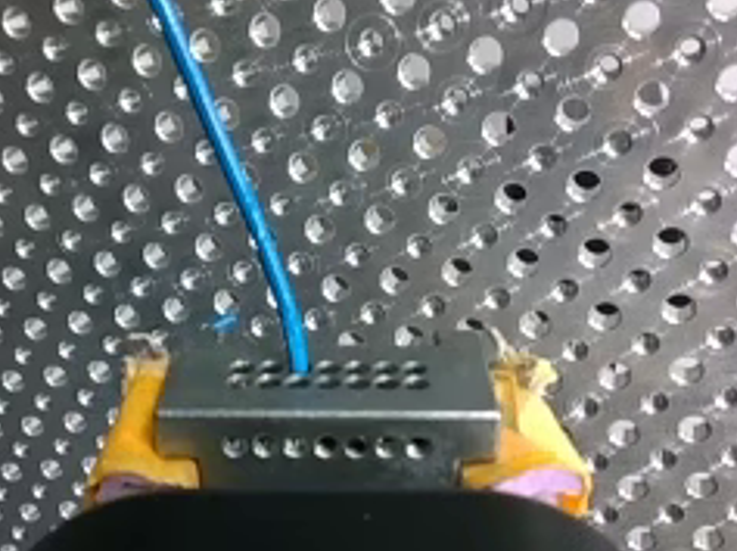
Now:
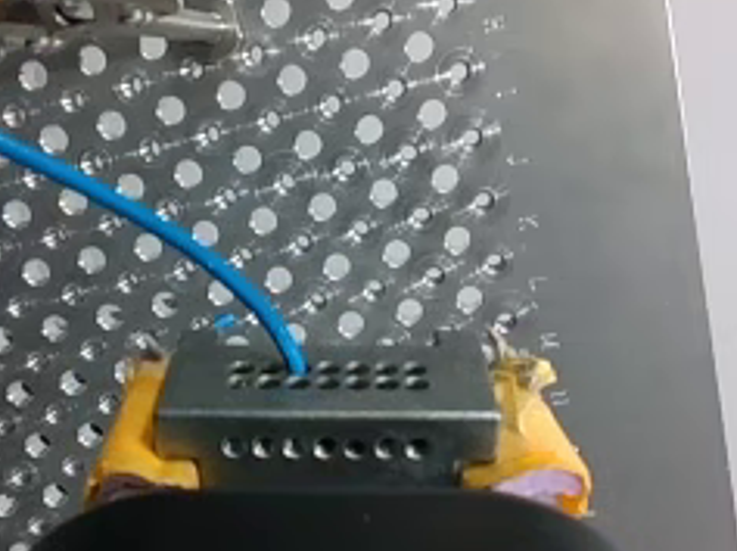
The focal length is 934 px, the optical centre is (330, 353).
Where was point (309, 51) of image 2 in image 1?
out of view
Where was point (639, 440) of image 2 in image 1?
out of view
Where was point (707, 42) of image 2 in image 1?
out of view
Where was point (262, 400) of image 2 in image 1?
moved
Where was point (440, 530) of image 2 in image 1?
on the gripper
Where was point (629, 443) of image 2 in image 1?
out of view
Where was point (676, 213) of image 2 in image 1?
out of view
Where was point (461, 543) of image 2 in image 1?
on the gripper
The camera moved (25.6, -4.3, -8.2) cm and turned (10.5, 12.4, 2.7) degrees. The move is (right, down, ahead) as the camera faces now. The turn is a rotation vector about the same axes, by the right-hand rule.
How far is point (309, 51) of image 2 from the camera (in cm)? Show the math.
Same point in image 1: out of view, so can't triangulate
Depth by eye ≈ 31.0 cm
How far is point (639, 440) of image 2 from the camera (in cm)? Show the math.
Same point in image 1: out of view, so can't triangulate
Depth by eye ≈ 34.4 cm
